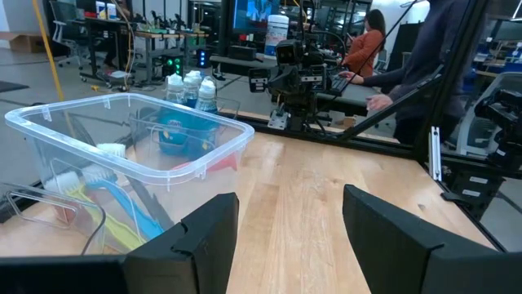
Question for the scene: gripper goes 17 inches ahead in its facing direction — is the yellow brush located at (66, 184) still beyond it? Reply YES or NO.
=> NO
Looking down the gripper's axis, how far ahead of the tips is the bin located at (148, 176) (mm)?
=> approximately 110 millimetres
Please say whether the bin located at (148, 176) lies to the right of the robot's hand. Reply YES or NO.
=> NO
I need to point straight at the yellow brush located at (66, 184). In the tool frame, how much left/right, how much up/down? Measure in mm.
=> 251 millimetres left; 93 millimetres down
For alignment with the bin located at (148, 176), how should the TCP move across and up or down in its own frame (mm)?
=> 110 millimetres left; 45 millimetres down
